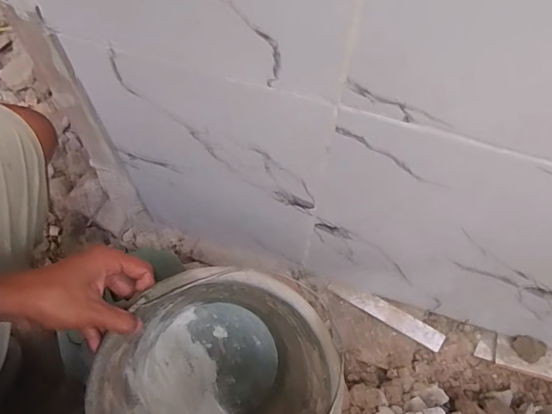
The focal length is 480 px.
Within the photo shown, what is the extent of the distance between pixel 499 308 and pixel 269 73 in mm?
481

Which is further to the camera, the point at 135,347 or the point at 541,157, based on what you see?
the point at 135,347

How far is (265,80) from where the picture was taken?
0.395m

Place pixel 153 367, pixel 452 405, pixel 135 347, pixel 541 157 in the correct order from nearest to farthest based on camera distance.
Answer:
pixel 541 157 → pixel 135 347 → pixel 153 367 → pixel 452 405

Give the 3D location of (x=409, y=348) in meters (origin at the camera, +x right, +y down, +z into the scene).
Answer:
(0.199, 0.211, 0.712)

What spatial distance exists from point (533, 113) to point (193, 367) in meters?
0.487

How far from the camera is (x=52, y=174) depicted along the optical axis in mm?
875

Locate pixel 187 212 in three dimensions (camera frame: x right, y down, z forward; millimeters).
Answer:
(-130, 9, 710)

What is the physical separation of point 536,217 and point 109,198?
581 millimetres

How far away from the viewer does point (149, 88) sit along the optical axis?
0.458m

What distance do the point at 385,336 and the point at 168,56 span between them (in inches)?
20.22

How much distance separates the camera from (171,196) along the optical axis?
2.208 feet

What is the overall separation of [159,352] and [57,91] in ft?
1.098

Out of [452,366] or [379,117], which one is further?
[452,366]

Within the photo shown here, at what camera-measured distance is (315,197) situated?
532 mm

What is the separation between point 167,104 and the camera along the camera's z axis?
18.55 inches

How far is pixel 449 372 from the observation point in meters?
0.718

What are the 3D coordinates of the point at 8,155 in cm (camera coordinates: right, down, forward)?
(-30.4, -5.7, 55.0)

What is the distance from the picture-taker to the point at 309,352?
0.545 meters

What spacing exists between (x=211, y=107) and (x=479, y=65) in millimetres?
230

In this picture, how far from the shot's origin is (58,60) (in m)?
0.470

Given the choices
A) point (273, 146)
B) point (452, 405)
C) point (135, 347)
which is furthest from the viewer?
point (452, 405)
